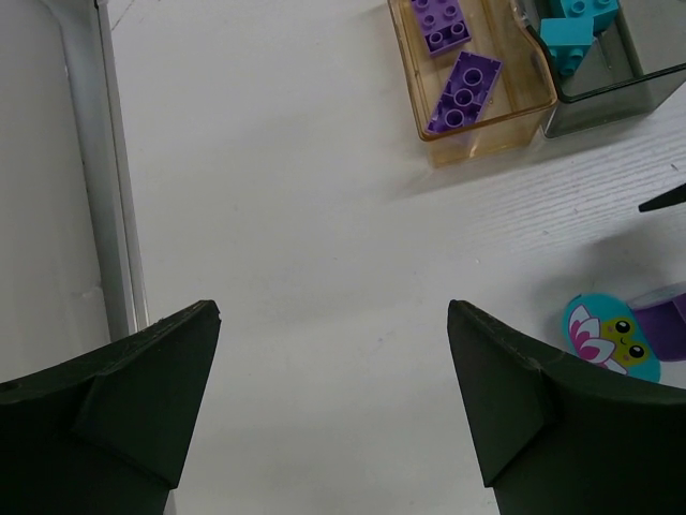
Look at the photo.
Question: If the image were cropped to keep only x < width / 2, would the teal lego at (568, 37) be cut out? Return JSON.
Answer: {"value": "yes"}

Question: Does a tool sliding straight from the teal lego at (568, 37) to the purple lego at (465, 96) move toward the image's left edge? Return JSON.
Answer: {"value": "yes"}

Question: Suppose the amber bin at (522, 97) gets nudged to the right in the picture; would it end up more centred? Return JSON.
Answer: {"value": "no"}

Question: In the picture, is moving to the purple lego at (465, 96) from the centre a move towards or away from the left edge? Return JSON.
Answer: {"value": "away from"}

